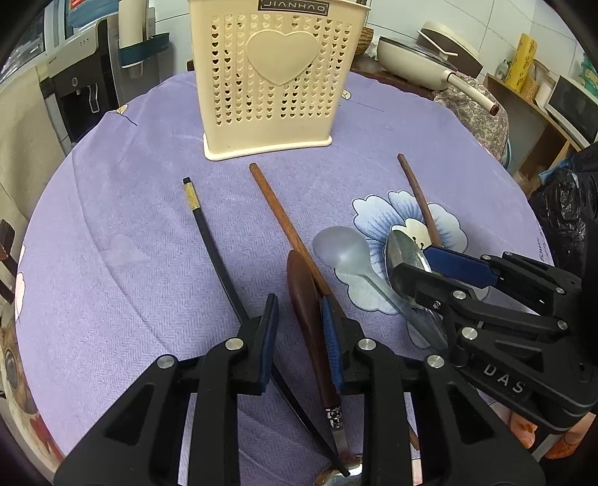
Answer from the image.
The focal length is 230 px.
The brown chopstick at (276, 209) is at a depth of 16 centimeters.
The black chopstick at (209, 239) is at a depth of 15 centimeters.
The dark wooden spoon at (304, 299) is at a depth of 12 centimeters.
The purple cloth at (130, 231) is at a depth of 14 centimeters.
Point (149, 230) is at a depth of 14 centimeters.
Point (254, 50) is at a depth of 12 centimeters.
